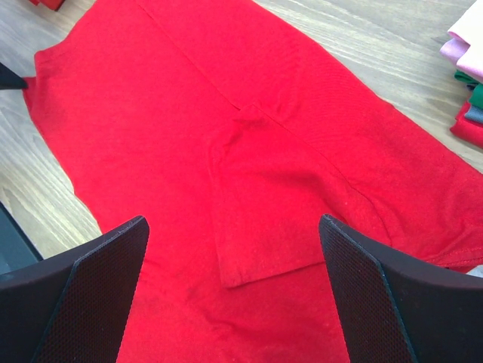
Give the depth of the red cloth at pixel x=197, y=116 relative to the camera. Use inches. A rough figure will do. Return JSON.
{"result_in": 14}
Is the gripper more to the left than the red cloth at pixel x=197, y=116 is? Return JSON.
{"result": false}
